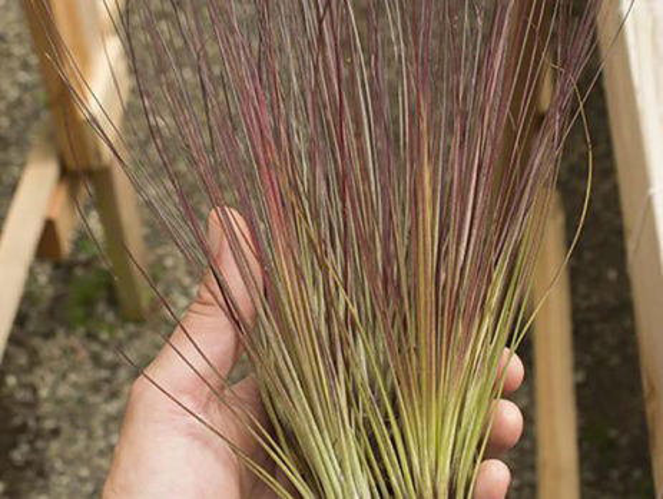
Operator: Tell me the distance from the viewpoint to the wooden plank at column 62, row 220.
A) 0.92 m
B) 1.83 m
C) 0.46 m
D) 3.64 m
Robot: B) 1.83 m
